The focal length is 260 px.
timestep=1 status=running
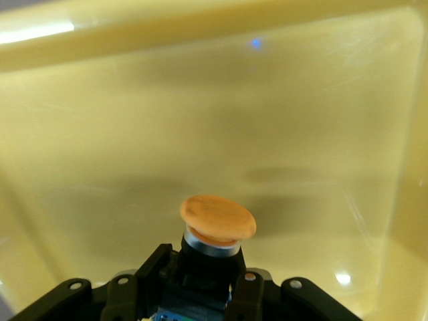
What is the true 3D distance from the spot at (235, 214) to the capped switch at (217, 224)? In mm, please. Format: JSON {"value_mm": 11}
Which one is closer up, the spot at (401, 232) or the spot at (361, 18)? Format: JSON {"value": "spot at (361, 18)"}
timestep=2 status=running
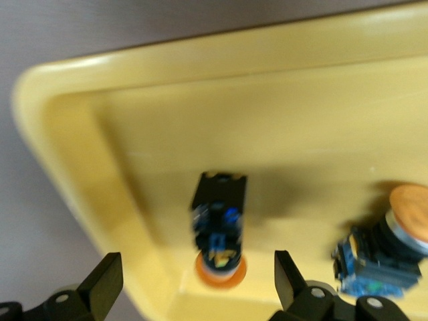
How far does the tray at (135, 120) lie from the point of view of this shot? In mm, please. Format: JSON {"value_mm": 153}
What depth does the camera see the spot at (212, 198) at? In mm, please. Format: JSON {"value_mm": 149}
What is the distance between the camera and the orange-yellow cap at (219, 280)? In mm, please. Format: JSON {"value_mm": 174}
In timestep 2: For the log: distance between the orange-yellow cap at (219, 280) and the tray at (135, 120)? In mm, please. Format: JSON {"value_mm": 118}
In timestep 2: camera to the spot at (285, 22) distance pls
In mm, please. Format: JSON {"value_mm": 110}
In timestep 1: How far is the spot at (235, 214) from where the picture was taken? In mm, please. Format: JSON {"value_mm": 129}
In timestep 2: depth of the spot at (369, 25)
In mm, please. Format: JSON {"value_mm": 90}
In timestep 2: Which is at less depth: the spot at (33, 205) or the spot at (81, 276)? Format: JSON {"value": "spot at (33, 205)"}
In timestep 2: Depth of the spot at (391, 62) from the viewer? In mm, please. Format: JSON {"value_mm": 112}
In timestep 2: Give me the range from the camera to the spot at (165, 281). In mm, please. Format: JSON {"value_mm": 248}
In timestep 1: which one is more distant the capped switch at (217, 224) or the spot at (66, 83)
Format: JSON {"value": "spot at (66, 83)"}
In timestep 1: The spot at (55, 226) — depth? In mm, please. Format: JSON {"value_mm": 214}
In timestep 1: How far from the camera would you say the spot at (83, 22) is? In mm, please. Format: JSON {"value_mm": 134}
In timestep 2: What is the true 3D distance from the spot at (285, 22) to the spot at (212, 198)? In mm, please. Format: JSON {"value_mm": 95}
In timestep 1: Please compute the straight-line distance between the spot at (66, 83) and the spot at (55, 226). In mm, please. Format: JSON {"value_mm": 126}
